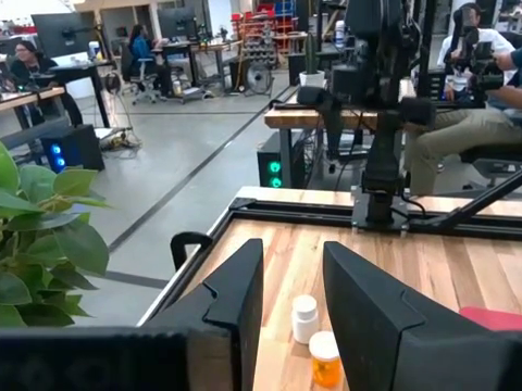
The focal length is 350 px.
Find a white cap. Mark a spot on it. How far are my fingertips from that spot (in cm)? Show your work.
Where the fingertips would meet: at (298, 260), depth ≈ 11.0 cm
White cap: at (322, 342), depth ≈ 48.0 cm
Forward = object depth − fingertip depth = 48.0 − 11.0 = 37.0 cm
Right of the fingertips ≈ 6.8 cm
Down from the fingertips ≈ 17.8 cm
Distance = √(forward² + right² + down²) = √(37.0² + 6.8² + 17.8²) = 41.6 cm
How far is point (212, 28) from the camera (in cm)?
616.3
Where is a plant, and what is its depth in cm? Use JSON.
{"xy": [8, 243], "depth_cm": 20.3}
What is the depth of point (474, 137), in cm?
193.8
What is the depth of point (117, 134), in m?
4.472
